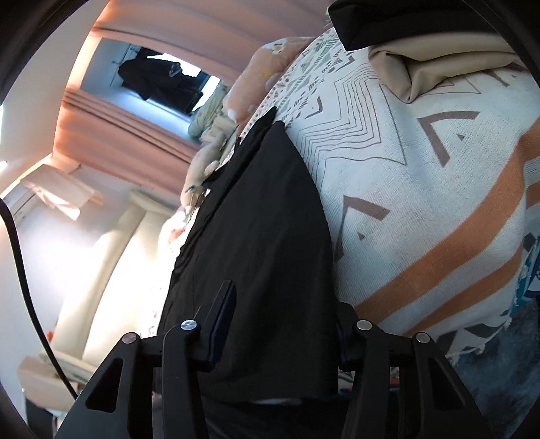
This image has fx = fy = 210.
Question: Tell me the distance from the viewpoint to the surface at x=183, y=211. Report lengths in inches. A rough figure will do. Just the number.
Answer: 59

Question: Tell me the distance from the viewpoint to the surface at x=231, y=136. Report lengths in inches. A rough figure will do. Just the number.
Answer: 57

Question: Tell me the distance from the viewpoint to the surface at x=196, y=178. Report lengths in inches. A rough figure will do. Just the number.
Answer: 52

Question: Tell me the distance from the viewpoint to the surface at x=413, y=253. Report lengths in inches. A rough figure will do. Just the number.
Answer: 3

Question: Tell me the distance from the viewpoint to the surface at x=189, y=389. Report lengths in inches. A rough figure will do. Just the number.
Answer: 2

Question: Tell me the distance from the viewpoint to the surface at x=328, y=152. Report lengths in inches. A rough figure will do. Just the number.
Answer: 7

